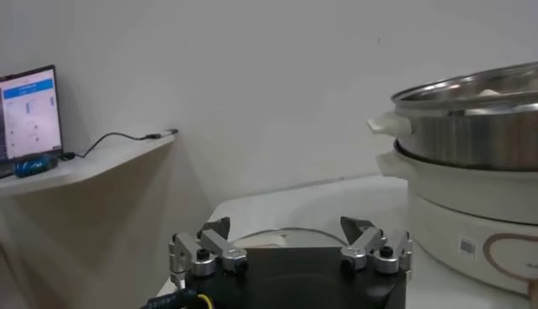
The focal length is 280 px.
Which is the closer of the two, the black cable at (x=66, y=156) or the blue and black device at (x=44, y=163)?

the blue and black device

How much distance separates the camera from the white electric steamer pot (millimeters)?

279 mm

